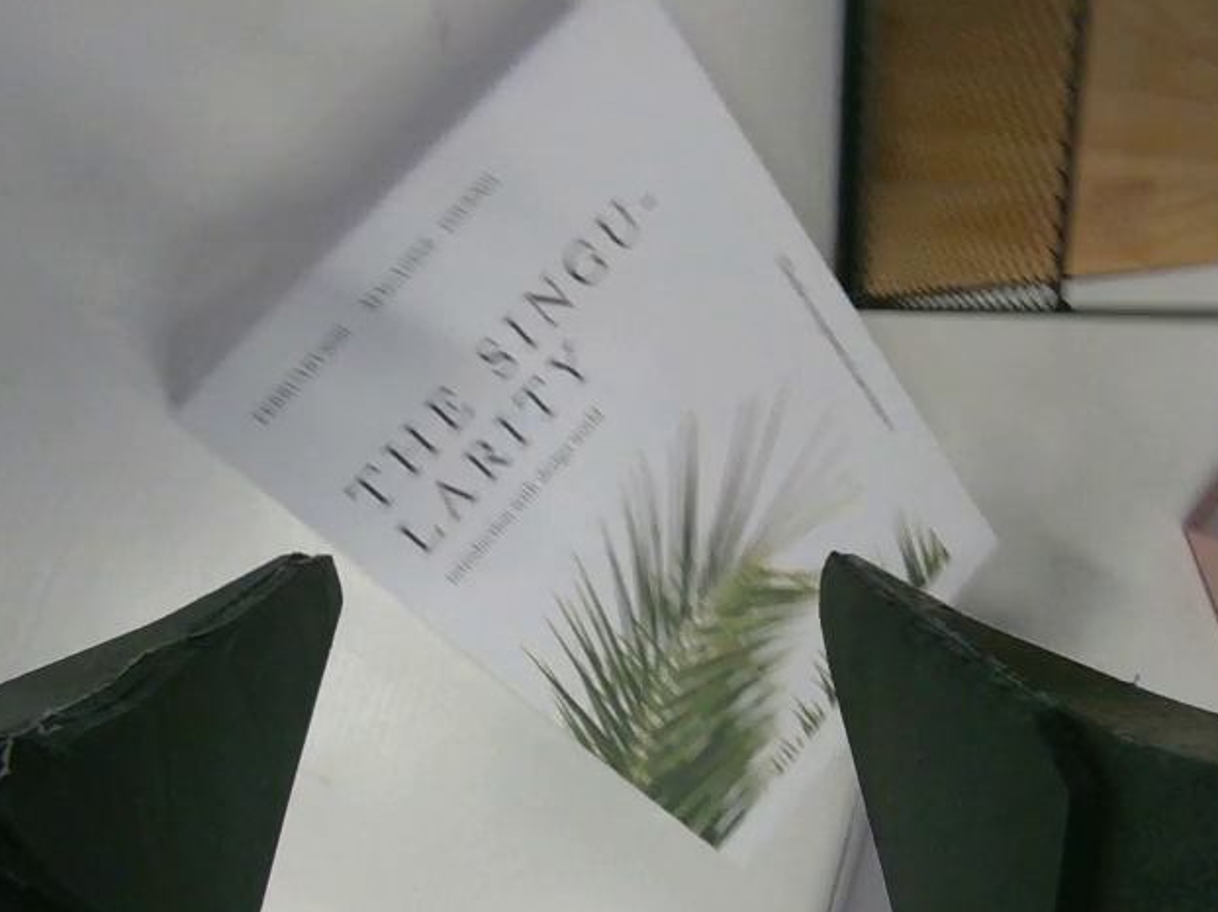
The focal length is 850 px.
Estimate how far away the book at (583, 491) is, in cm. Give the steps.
Real span ≈ 17.5 cm
Endpoints: (456, 642), (804, 231)
Span in pixels = sqrt((804 - 456)^2 + (642 - 231)^2) = 539 px
Distance = focal length * real span / span in pixels = 850 * 17.5 / 539 = 27.6 cm
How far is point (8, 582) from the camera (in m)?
0.233
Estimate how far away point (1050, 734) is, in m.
0.076
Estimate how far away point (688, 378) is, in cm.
27.5
